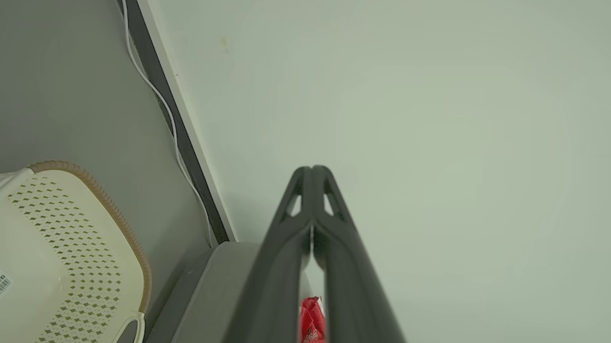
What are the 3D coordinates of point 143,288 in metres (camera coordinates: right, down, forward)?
(-0.233, 0.170, 0.445)

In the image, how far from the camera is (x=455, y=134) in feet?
2.00

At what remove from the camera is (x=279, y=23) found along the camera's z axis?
0.54 m

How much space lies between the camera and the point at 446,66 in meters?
0.55

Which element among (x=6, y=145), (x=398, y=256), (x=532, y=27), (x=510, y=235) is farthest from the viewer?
(x=398, y=256)

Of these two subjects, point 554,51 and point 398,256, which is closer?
point 554,51

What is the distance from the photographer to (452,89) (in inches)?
22.34

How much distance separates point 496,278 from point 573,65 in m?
0.54

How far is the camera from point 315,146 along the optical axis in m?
0.70

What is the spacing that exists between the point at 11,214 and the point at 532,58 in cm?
81.3

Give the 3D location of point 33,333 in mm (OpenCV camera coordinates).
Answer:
(-367, 221, 401)

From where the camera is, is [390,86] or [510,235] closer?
[390,86]

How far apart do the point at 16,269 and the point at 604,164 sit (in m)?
0.97

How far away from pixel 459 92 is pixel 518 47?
0.369 feet

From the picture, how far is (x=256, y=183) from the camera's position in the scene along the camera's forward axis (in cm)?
79.9

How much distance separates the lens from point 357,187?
72.3 cm

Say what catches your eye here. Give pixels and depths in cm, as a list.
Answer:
- basket [103, 258]: 44.4 cm

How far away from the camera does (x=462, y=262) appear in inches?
30.97
